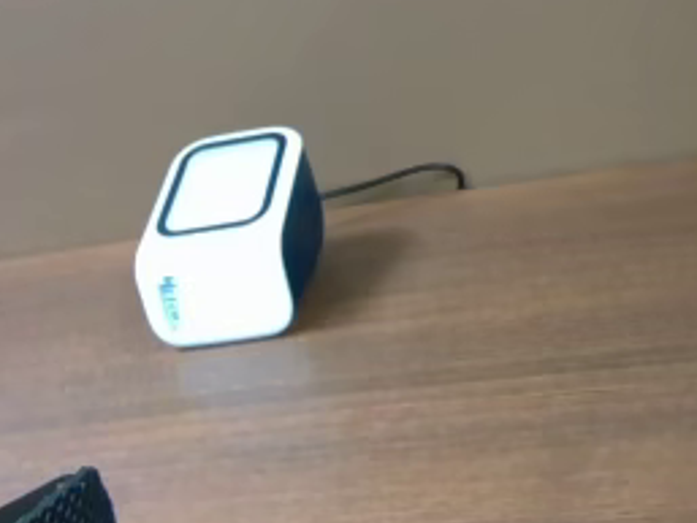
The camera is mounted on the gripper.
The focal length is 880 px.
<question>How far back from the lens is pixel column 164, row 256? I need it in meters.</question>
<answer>Relative to the camera, pixel column 164, row 256 sits at a depth of 0.531 meters.</answer>
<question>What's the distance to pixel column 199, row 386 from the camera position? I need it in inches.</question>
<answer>Pixel column 199, row 386 sits 20.1 inches from the camera.</answer>
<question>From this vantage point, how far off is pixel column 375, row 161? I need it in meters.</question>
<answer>From the viewpoint of this photo, pixel column 375, row 161 is 0.648 meters away.</answer>
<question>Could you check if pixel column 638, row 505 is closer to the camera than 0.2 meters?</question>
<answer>no</answer>
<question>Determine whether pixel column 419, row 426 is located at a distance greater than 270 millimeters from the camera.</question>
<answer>yes</answer>
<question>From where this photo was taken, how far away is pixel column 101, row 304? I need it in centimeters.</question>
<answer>Seen from the camera, pixel column 101, row 304 lies at a depth of 64.2 centimeters.</answer>
